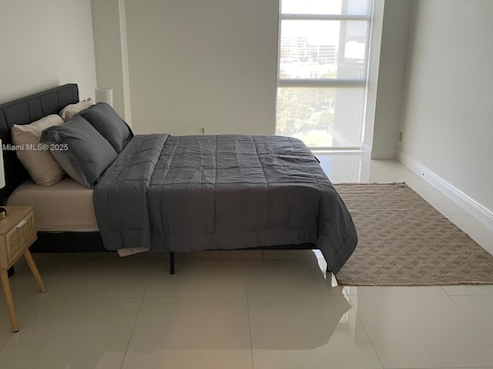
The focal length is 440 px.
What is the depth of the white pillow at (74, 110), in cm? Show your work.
Opposite edges: (60, 117), (90, 98)
Physical size ≈ 28.4 cm
Apparent size = √((90 − 60)² + (117 − 98)²) = 36 px
Depth = focal length × physical size ÷ apparent size = 440 × 28.4 ÷ 36 = 347.1 cm
